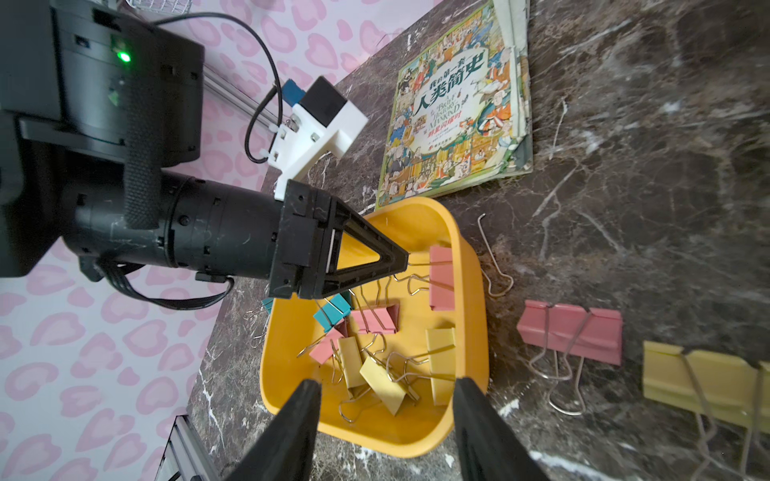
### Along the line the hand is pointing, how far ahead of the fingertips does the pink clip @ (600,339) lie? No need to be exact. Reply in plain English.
Around 5cm to go.

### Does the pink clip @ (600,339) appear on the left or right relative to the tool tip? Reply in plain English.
Right, as far as I can tell.

